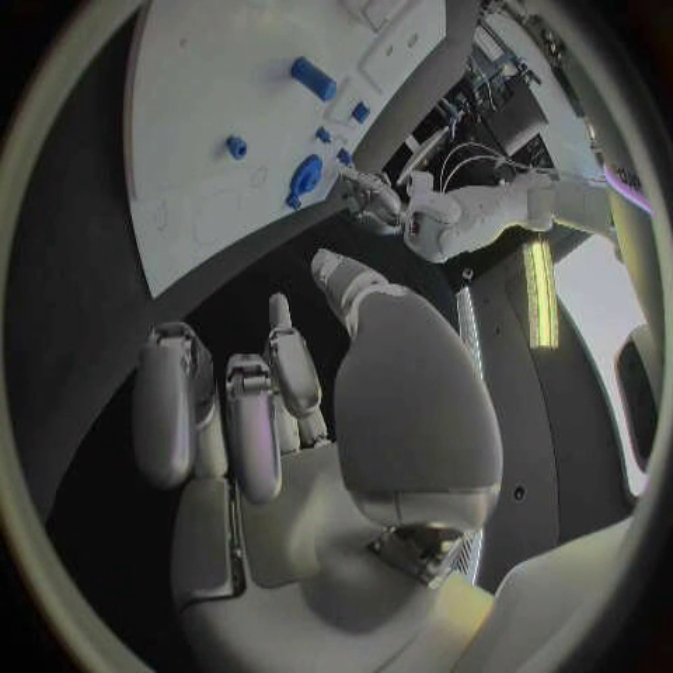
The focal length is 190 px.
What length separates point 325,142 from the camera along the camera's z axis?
19.8 centimetres

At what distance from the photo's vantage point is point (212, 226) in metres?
0.17

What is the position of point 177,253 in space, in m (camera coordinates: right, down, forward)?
(-0.155, -0.068, 0.147)

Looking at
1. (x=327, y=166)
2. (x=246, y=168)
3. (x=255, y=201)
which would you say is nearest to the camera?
(x=246, y=168)

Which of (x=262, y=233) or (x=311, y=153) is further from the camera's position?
(x=262, y=233)

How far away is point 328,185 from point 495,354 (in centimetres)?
224.2

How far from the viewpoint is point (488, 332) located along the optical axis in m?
1.81

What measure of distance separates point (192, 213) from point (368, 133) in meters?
0.37

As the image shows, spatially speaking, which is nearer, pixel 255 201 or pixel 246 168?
pixel 246 168

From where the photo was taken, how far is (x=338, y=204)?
1.831ft

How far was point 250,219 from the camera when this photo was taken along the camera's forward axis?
22.8cm

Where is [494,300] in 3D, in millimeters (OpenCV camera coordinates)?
(2121, -379, 1912)

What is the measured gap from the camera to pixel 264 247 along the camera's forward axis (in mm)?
355

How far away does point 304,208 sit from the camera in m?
0.38

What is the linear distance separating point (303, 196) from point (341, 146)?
0.10 metres

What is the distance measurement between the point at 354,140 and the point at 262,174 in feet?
0.68

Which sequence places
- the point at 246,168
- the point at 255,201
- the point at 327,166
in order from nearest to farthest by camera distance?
the point at 246,168
the point at 255,201
the point at 327,166

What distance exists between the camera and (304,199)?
0.33m

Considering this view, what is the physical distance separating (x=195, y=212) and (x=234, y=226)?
79 mm

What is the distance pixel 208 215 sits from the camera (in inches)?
6.00

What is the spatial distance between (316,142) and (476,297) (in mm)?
2825

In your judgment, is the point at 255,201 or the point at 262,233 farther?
the point at 262,233

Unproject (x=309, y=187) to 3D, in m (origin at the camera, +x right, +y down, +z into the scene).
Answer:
(-0.034, -0.185, 0.257)
